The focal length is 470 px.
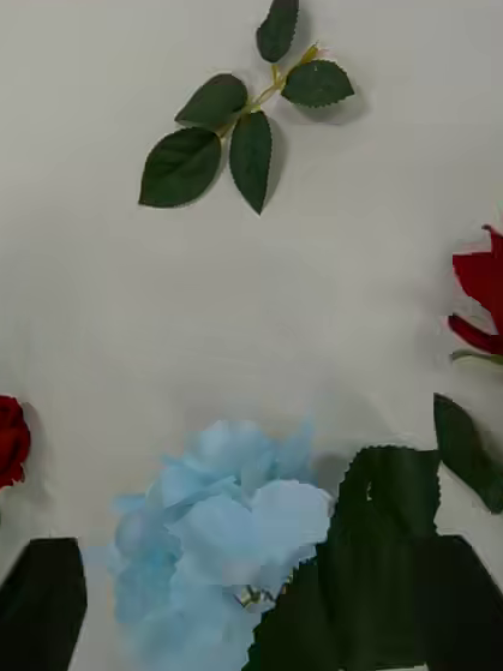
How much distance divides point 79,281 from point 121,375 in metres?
0.083

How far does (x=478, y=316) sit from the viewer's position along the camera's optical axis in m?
0.227

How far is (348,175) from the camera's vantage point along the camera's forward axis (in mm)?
254

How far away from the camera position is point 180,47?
1.006ft

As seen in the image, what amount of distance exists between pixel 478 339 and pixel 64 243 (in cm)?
30.5

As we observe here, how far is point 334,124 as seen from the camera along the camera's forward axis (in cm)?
25.7

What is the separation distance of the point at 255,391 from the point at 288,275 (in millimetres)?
73

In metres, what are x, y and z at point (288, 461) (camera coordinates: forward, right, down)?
(0.271, 0.021, 0.071)

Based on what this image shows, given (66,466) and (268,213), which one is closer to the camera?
(268,213)

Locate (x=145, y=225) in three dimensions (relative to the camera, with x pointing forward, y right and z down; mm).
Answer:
(327, -74, -78)

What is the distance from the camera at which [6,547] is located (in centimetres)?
42.1

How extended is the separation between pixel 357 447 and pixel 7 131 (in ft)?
1.292

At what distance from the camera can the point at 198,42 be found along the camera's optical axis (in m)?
0.299

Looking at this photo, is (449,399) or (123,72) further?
(123,72)

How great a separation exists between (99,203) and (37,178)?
8.1 centimetres

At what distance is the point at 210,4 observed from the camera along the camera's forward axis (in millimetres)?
294

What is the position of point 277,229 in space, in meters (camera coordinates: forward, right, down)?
(0.277, 0.015, -0.062)

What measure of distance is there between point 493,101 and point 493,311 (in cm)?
9.9

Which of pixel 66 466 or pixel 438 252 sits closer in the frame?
pixel 438 252

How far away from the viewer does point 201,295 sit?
1.002 ft

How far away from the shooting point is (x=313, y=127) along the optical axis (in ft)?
0.862
